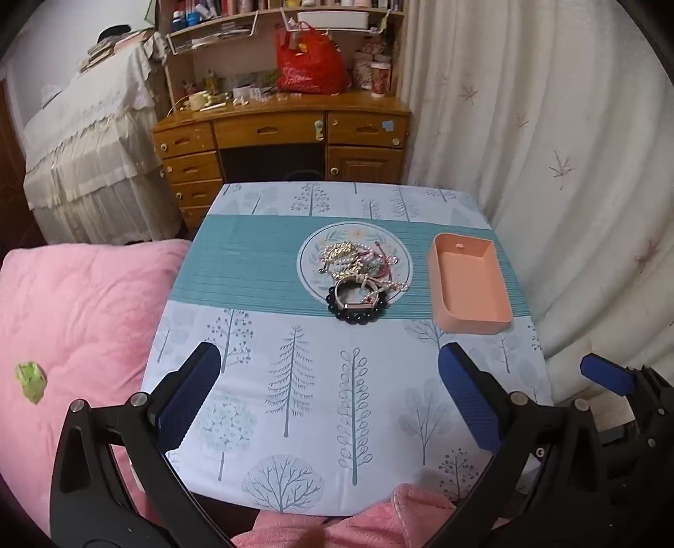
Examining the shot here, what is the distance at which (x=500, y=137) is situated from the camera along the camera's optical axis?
1.563 feet

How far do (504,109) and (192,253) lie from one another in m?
0.791

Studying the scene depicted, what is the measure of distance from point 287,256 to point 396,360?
265 mm

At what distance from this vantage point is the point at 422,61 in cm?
74.2

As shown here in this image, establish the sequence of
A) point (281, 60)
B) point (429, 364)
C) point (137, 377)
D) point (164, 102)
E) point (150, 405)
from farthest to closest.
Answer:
point (164, 102) → point (281, 60) → point (137, 377) → point (429, 364) → point (150, 405)

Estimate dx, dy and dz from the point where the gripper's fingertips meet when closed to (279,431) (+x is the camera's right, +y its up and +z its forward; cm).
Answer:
(-6.7, -17.9, 15.2)

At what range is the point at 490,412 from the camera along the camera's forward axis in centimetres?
6.3

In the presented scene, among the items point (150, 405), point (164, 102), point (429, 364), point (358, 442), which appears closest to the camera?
point (150, 405)

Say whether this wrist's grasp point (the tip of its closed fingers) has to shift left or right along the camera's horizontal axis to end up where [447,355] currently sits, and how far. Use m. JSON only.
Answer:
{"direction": "right", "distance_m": 0.052}

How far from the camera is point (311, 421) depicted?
294 mm

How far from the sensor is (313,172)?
48.05 inches

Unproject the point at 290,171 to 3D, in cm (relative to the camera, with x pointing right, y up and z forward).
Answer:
(-20.4, 48.1, 121.4)

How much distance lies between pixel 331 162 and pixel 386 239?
756mm

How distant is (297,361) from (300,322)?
6.3 cm

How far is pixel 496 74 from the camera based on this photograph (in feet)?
1.338

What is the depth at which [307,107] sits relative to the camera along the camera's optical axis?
918 millimetres

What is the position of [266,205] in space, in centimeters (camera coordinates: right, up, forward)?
(-15.1, 14.5, 57.2)

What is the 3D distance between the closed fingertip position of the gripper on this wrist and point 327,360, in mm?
240

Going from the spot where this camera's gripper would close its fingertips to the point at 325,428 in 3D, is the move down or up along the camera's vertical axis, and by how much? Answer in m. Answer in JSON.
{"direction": "down", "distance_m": 0.174}

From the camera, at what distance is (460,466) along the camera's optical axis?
0.787ft

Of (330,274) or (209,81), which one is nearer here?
(330,274)

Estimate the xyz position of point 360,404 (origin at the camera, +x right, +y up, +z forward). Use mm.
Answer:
(39, -181, 309)

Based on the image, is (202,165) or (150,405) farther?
(202,165)

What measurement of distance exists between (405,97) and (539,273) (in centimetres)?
101.0

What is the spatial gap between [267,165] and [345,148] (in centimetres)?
38.9

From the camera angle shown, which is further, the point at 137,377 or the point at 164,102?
the point at 164,102

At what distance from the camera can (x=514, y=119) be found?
420 millimetres
